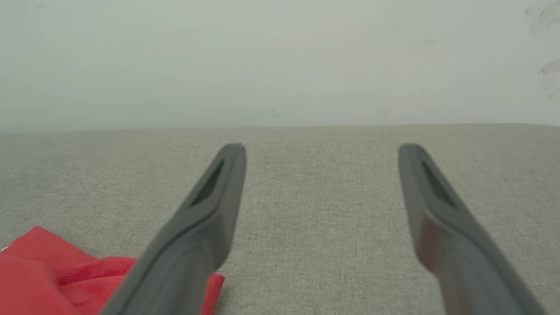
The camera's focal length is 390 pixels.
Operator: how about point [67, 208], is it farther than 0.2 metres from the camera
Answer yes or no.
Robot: Yes.
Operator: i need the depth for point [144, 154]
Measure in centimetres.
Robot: About 50.8 centimetres.
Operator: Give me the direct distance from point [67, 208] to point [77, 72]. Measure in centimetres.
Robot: About 40.5 centimetres, straight-line.
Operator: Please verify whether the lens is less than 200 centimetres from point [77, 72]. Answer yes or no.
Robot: Yes.
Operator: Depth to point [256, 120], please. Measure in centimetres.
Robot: Looks like 72.5 centimetres.
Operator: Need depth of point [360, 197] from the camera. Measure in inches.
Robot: 15.1 inches.
